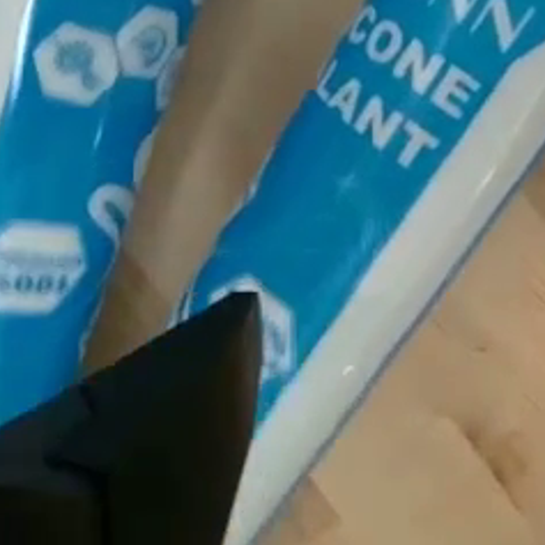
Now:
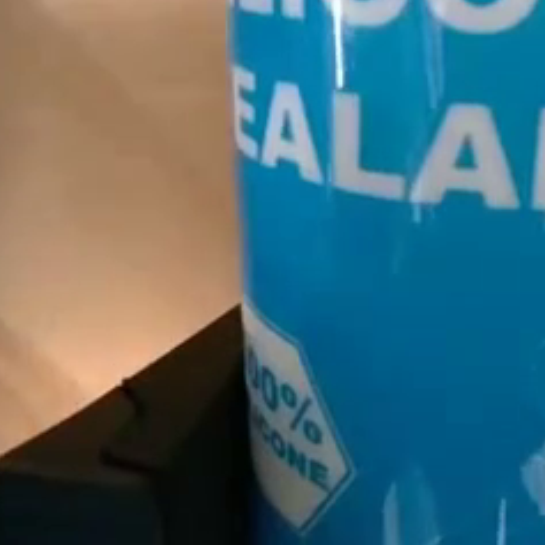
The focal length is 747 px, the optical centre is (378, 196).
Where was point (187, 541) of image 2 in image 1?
on the gripper
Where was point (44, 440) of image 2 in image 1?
on the gripper
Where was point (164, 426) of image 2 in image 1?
on the gripper
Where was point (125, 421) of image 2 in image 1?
on the gripper
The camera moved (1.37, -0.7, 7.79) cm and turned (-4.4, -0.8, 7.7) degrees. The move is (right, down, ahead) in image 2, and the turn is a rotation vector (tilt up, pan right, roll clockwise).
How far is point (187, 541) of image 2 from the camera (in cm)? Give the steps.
Same point in image 1: it moves with the camera, so can't triangulate
Depth ≈ 6.6 cm
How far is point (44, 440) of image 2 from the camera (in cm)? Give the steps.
Same point in image 1: it moves with the camera, so can't triangulate
Depth ≈ 6.4 cm
